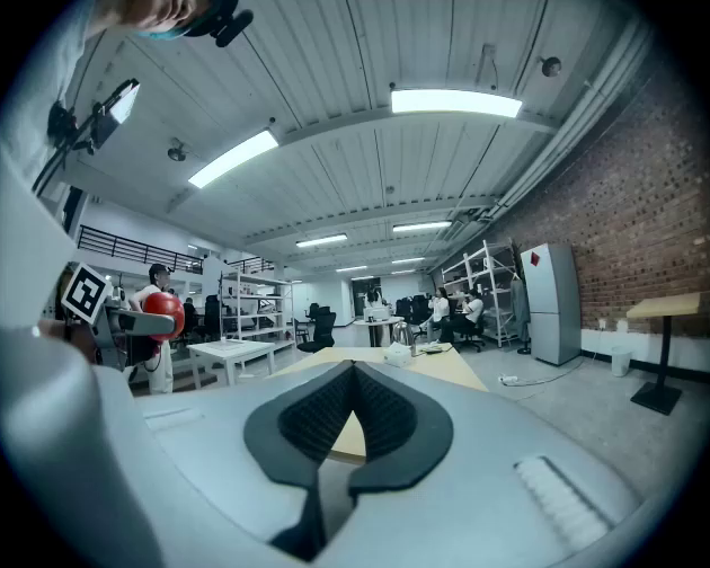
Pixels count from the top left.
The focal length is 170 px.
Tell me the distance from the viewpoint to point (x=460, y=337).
10 feet.
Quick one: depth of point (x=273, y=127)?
4 feet.
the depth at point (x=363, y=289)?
19 feet.
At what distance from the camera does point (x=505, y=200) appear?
7 feet.
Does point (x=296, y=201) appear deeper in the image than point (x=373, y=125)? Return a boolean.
True
